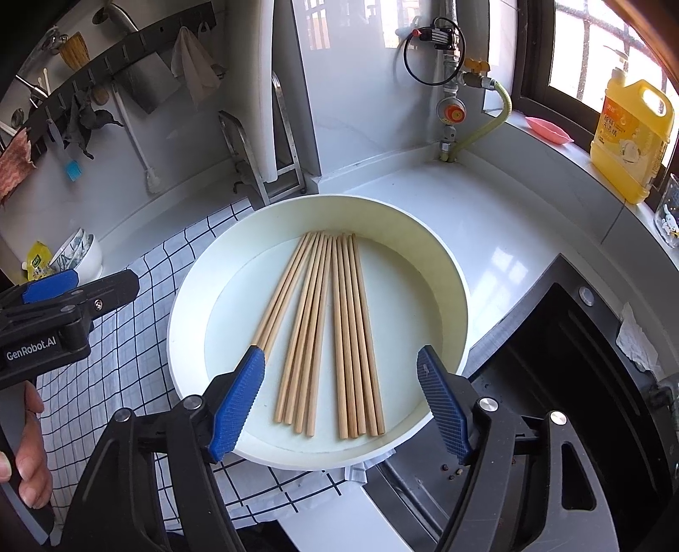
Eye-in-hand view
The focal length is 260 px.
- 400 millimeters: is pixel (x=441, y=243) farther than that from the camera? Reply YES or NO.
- NO
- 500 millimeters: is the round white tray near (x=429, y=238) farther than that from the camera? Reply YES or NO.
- NO
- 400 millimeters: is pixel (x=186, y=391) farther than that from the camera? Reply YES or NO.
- NO
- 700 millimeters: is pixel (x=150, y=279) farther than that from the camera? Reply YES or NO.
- NO
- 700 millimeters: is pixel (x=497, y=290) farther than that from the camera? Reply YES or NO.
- NO
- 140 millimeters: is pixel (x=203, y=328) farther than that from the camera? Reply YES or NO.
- YES
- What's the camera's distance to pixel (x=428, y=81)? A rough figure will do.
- Close to 346 millimeters.
